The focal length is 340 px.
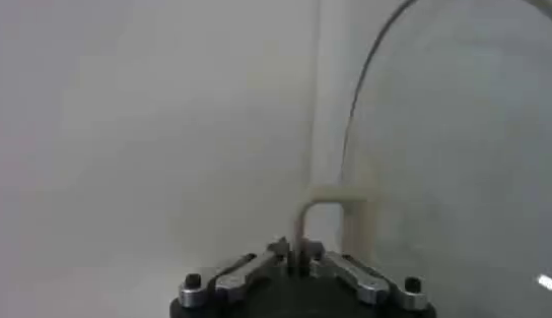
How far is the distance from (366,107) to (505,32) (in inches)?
7.27

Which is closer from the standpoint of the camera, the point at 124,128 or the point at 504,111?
the point at 504,111

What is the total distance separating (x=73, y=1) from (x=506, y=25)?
0.52m

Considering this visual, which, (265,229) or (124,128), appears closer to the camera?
(124,128)

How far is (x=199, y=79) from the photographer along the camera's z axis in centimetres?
52.0

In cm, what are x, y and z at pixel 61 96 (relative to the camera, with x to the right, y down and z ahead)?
(-32.0, -9.4, 49.7)

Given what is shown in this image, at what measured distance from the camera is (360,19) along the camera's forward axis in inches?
14.53

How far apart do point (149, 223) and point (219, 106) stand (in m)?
0.23

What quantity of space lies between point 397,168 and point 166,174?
1.269ft

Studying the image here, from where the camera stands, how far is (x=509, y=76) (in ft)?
0.56

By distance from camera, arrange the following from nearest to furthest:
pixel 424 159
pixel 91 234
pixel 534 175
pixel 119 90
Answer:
pixel 534 175 → pixel 424 159 → pixel 119 90 → pixel 91 234

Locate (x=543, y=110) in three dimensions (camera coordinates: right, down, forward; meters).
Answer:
(0.124, -0.023, 0.154)

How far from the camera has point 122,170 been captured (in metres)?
0.54

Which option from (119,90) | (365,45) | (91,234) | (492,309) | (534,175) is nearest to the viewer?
(534,175)

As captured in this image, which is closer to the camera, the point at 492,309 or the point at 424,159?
the point at 492,309

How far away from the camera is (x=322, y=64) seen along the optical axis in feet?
1.73

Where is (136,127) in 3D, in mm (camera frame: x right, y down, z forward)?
(-219, -49, 525)

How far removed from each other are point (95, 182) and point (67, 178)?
1.68 inches

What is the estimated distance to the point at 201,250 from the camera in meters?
0.60

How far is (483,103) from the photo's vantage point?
190 mm

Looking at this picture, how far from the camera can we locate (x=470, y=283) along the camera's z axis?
20.3 cm

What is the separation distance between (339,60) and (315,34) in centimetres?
11.1

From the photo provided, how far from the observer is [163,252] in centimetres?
58.9
